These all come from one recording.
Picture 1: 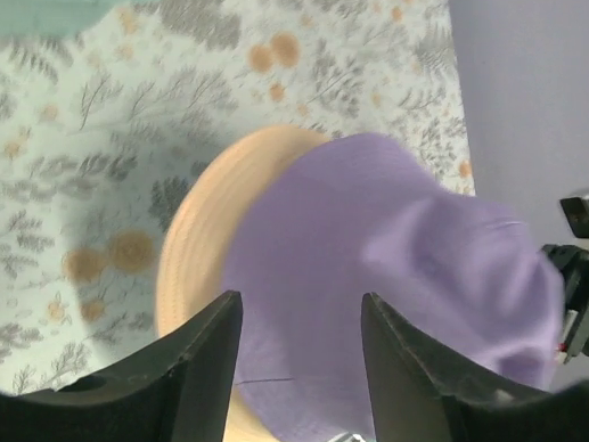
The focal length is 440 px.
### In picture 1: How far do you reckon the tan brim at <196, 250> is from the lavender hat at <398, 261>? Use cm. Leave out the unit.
13.2

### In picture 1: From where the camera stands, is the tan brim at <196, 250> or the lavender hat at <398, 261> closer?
lavender hat

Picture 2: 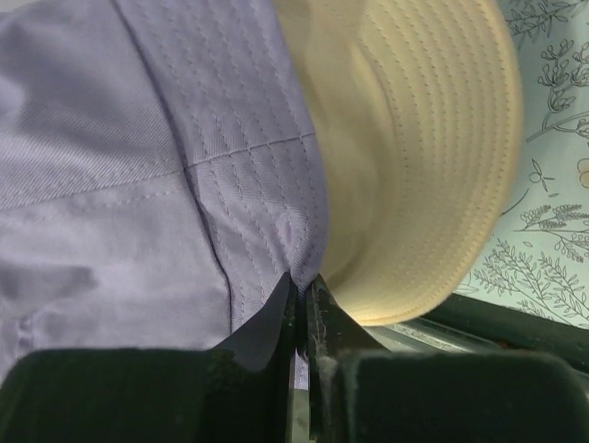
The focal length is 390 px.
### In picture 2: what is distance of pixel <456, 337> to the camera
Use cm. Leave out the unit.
31.6

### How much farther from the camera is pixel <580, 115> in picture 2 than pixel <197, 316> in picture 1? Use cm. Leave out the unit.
9.7

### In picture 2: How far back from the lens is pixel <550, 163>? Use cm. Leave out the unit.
23.1

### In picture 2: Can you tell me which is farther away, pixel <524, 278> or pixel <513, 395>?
pixel <524, 278>

